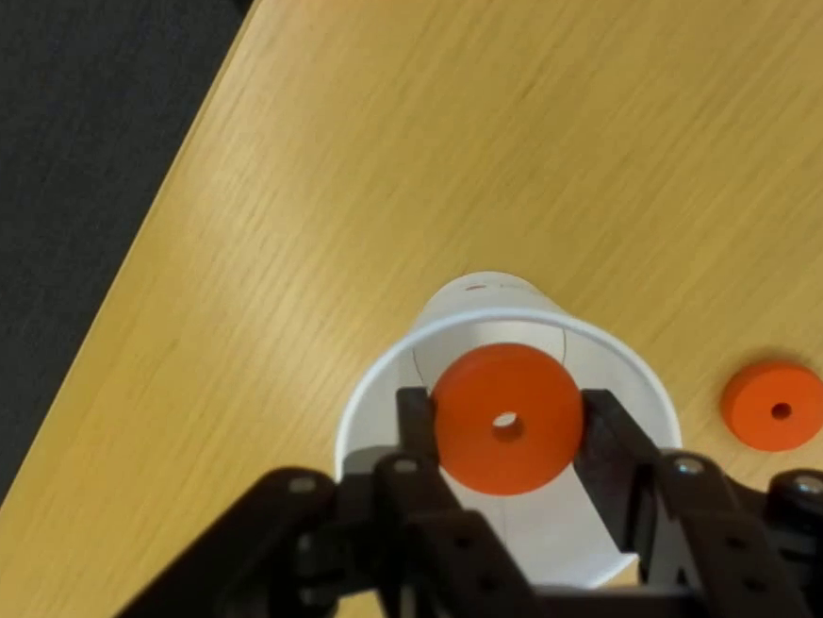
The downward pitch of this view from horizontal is 73 deg.
